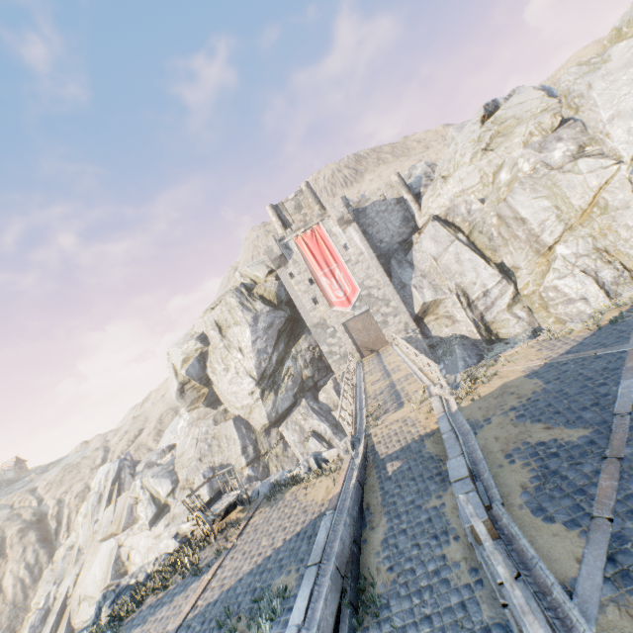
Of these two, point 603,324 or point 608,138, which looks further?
point 608,138

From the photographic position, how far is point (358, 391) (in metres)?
19.5

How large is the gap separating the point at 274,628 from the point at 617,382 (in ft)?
31.0

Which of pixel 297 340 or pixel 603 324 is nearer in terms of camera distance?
pixel 603 324

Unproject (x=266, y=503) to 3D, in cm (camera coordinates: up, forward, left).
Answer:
(-704, 1188, 188)

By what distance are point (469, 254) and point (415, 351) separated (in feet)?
52.8

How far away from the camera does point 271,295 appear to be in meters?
33.9

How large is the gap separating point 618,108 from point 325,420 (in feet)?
98.2

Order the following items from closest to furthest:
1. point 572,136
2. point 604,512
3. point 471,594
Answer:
point 604,512 < point 471,594 < point 572,136

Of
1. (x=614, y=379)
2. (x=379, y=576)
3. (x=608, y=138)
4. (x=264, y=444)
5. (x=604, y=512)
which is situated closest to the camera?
(x=604, y=512)

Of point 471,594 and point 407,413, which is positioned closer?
point 471,594

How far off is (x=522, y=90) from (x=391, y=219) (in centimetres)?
1511

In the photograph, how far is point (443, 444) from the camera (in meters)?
10.0

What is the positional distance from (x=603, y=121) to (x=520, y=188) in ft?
17.7

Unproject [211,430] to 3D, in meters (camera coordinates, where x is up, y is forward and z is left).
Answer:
(-12.40, 34.34, 11.43)

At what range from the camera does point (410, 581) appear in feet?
22.5

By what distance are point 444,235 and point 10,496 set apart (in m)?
75.8

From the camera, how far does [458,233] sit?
28.6 metres

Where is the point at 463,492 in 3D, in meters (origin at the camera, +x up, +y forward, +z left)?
(-3.44, 6.20, -2.88)

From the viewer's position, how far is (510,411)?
8.95 metres

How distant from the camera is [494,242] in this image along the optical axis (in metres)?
26.8

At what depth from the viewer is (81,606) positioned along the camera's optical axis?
92.2 ft

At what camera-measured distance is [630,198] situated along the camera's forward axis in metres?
17.7
